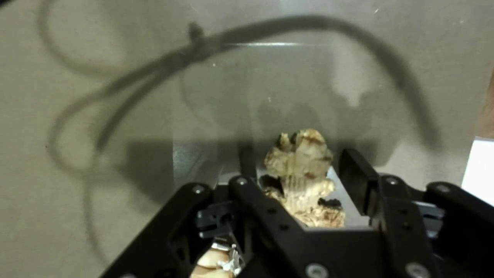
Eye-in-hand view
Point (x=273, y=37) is 0 mm above the table.
